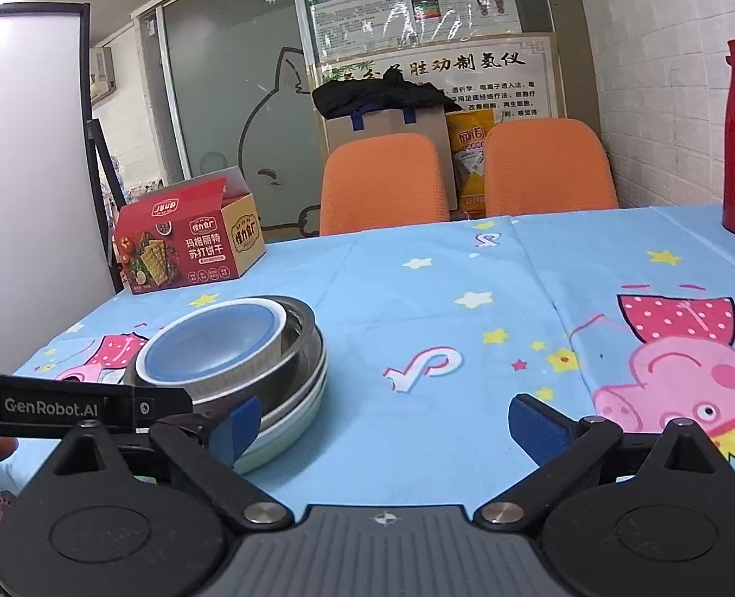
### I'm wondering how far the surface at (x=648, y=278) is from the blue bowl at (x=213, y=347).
16.5 in.

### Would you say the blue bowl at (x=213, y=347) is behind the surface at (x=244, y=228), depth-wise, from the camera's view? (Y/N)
N.

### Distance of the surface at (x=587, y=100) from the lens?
47.9 in.

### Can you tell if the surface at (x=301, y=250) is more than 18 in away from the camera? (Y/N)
Y.

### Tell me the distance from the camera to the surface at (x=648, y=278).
13.7 in.

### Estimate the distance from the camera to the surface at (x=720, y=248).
14.5 in.

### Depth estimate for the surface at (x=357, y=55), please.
53.3 in.

